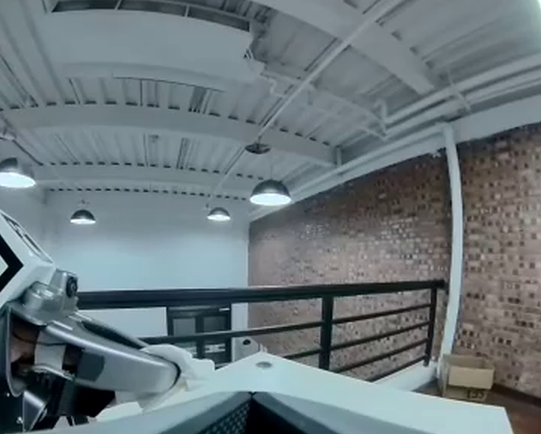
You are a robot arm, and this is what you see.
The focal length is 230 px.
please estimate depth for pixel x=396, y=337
2.23 m
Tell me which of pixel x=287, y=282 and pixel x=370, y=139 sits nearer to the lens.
pixel x=370, y=139
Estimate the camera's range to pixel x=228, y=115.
2.89 m
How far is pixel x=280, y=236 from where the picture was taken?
5.01 m
